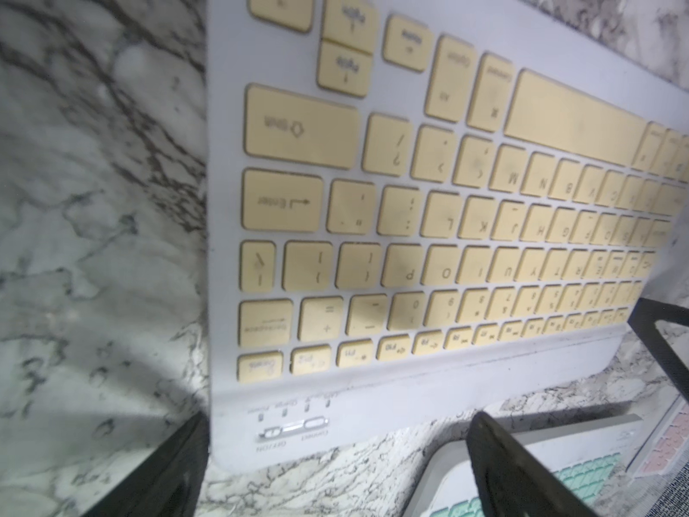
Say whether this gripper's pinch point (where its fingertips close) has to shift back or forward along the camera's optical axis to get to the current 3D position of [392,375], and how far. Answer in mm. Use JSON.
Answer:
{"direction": "forward", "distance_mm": 25}

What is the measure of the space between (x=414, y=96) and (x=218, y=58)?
0.168 feet

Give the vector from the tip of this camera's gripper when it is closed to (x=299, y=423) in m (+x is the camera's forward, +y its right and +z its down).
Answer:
(0.013, -0.014, 0.006)

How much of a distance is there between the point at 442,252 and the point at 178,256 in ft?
0.281

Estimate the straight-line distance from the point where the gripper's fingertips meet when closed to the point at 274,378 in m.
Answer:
0.024

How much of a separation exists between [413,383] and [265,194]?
0.325 ft

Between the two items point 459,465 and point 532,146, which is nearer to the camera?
point 532,146

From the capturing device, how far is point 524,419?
0.186 metres

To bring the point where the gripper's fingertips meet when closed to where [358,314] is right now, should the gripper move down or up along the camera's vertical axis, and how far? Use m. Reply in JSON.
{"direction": "up", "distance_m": 0.034}

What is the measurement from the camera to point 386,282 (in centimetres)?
10.1

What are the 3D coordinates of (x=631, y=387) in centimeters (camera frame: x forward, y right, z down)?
(24.9, 23.9, 10.2)

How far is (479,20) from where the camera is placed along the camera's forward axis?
0.277 ft

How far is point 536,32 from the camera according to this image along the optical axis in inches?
3.69

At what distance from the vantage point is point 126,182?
0.062 m

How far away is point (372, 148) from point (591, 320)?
0.579ft

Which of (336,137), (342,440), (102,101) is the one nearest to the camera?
(102,101)

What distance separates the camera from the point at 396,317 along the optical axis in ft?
0.358

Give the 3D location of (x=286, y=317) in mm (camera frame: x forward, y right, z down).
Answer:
(89, -18, 17)

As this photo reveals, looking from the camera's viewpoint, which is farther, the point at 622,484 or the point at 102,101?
the point at 622,484

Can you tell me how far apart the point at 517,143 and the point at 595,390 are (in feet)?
0.697

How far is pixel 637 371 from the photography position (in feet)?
0.792

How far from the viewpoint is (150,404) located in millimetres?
81

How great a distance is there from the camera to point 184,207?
6.9 cm

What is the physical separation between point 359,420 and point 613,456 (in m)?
0.295

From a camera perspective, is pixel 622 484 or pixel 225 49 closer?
pixel 225 49

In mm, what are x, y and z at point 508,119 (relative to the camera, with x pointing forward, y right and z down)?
(99, 54, -43)

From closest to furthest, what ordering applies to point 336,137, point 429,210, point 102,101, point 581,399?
point 102,101, point 336,137, point 429,210, point 581,399
